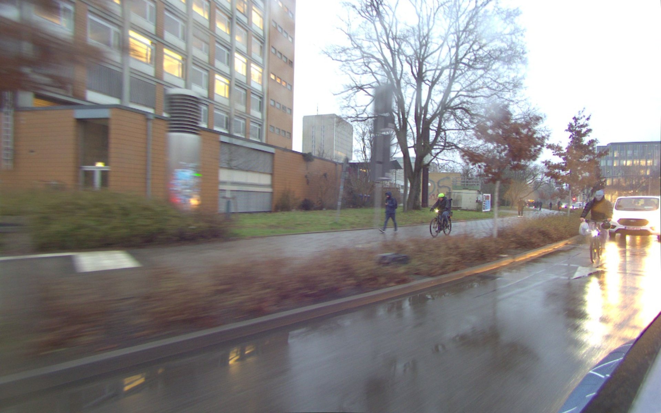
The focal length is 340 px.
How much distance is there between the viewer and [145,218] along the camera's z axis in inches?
351

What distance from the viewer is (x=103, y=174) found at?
17.2 m

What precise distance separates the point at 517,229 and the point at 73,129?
19.2 metres

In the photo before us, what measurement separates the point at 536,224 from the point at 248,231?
11348 mm

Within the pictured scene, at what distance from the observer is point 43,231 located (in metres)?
7.65

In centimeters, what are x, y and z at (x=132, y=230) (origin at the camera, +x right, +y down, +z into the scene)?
(-490, 67, 862)

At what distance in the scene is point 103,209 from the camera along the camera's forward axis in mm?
8734

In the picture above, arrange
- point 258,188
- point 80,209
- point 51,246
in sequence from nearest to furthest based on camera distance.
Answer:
point 51,246 → point 80,209 → point 258,188

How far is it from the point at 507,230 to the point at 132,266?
12.3m

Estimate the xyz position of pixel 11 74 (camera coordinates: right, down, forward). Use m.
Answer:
(-2.86, -1.12, 3.10)

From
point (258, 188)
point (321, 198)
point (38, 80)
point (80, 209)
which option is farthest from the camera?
point (321, 198)

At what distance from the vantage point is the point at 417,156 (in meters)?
21.5

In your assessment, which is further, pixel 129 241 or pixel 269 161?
pixel 269 161

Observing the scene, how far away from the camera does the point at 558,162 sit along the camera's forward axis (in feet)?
63.2

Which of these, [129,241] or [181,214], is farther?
[181,214]

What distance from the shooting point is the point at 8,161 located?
56.0ft

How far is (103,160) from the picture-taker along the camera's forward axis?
1717cm

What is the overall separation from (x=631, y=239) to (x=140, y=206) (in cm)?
1930

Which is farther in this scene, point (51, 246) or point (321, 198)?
point (321, 198)

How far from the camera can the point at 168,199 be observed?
9.87m

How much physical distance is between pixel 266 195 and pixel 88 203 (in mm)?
16941

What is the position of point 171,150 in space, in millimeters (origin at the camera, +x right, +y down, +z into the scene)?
(-4487, -1457, 9894)

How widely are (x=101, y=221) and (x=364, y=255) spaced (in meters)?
6.51
